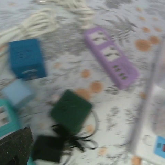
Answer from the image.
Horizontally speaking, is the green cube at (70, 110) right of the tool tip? no
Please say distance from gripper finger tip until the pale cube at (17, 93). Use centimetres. The gap is 23.4 cm.
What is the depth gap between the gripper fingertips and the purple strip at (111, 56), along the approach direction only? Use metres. I'd say 0.248 m.
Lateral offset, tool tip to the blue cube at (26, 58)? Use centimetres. Best guess: 13.3 cm to the left.
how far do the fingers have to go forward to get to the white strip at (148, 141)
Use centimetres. About 12.4 cm along the axis.
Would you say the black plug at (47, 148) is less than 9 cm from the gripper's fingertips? no
